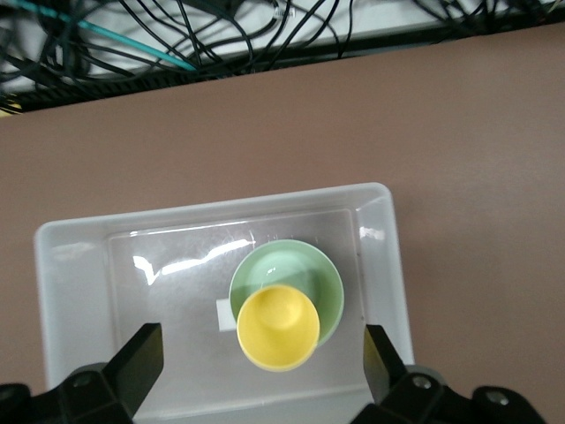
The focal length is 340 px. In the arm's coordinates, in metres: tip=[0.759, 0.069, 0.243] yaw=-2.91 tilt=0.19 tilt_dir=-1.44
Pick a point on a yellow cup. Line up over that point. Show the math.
Yellow cup: pixel (277, 318)
Spot straight below the gripper: (272, 295)
Gap right in the image ~ 0.004 m
Gap up in the image ~ -0.025 m
Image right, in the arm's axes = (cos(yaw), sin(yaw)) = (cos(-2.91), sin(-2.91)) = (-0.973, -0.230)
Image up, in the arm's axes = (-sin(yaw), cos(yaw)) = (0.230, -0.973)
Move = gap right * image right + gap up * image up = 0.004 * (-0.973, -0.230) + (-0.025) * (0.230, -0.973) = (-0.010, 0.023) m
New position = tip + move = (0.759, 0.069) + (-0.010, 0.023) = (0.749, 0.092) m
Length of the move = sqrt((-0.010)**2 + 0.023**2) = 0.025 m
Already lined up (within 0.02 m)? 0.025 >= 0.02, so no
